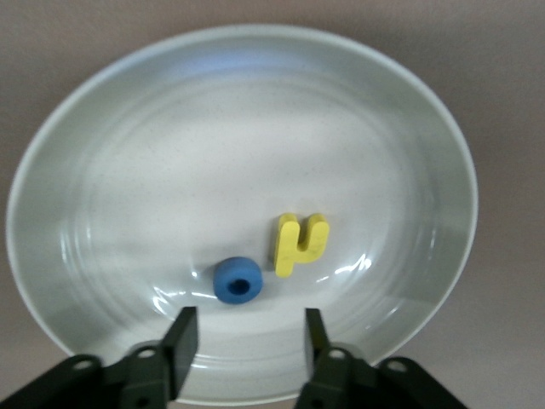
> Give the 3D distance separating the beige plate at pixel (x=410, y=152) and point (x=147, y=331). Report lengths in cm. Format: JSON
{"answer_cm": 16}
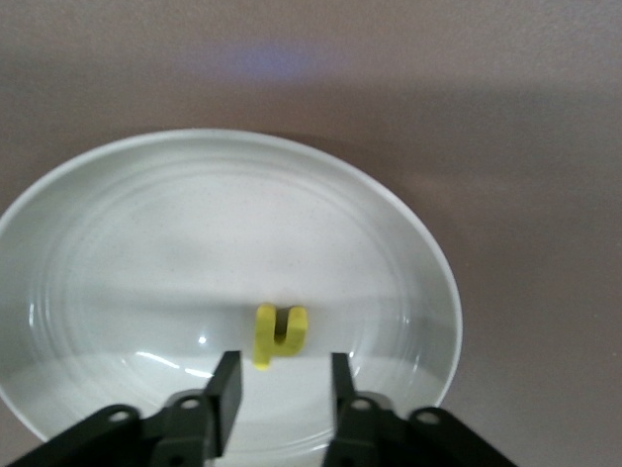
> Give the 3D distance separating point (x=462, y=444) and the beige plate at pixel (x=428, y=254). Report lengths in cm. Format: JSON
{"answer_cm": 7}
